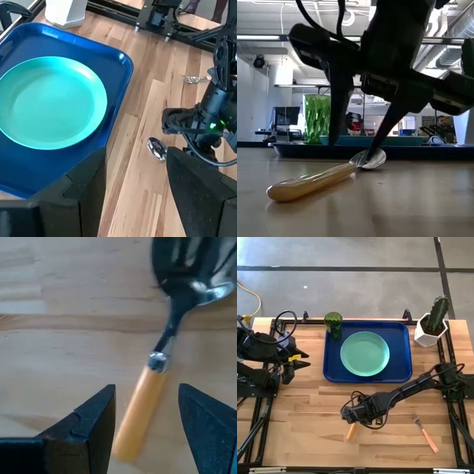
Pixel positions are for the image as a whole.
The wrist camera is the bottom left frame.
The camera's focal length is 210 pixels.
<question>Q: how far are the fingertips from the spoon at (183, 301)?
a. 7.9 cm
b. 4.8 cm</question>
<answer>b</answer>
